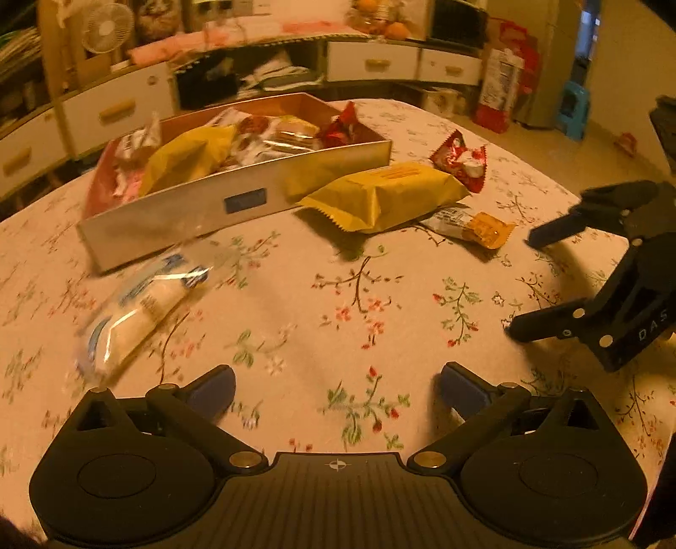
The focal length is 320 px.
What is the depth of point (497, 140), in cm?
130.6
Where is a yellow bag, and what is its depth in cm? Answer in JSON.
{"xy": [374, 201], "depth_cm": 19.3}
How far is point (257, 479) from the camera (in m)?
0.052
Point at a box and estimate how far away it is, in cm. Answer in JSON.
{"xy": [118, 235], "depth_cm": 17.9}
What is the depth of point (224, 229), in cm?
22.2
